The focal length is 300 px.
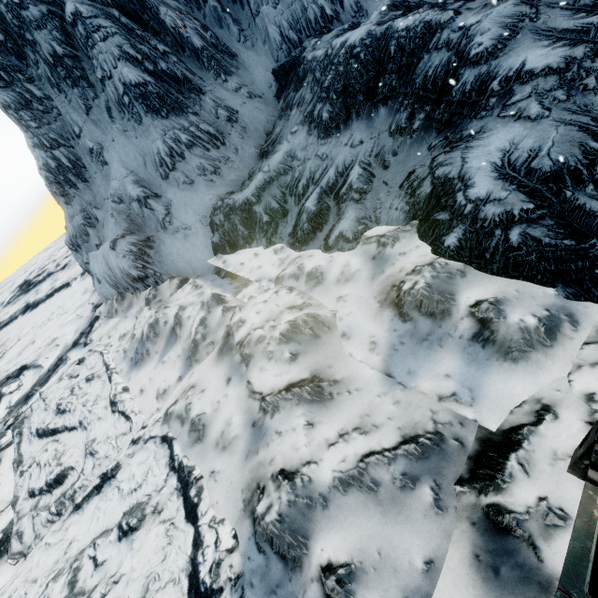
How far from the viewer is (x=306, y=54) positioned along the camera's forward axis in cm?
1291

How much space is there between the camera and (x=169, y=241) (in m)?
13.3

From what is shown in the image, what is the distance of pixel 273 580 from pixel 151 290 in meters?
11.3

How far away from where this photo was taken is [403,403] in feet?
18.4

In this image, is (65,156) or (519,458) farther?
(65,156)

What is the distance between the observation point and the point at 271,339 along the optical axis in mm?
7543

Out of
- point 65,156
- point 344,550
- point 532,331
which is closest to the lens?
point 344,550

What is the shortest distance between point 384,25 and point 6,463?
19080 millimetres

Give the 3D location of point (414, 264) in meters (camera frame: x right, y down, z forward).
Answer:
(2.69, -0.79, 6.96)

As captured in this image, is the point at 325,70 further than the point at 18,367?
No

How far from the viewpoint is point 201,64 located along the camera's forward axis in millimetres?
13914

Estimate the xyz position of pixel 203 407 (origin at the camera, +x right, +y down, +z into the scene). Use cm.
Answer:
(-245, 278, 764)

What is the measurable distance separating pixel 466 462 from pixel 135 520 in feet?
22.6

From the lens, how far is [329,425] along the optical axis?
5754 millimetres

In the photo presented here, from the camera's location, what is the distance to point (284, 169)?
1145 centimetres

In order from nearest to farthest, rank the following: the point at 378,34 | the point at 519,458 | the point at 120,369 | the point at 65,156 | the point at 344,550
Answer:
the point at 519,458
the point at 344,550
the point at 378,34
the point at 120,369
the point at 65,156

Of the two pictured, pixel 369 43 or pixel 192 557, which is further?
pixel 369 43

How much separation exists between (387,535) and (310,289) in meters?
5.75

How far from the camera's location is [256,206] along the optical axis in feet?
38.1

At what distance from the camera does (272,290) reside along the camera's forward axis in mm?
9406

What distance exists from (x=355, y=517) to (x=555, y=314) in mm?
4849

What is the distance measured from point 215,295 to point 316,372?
510cm

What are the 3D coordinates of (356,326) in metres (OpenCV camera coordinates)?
(1.38, 0.66, 7.16)
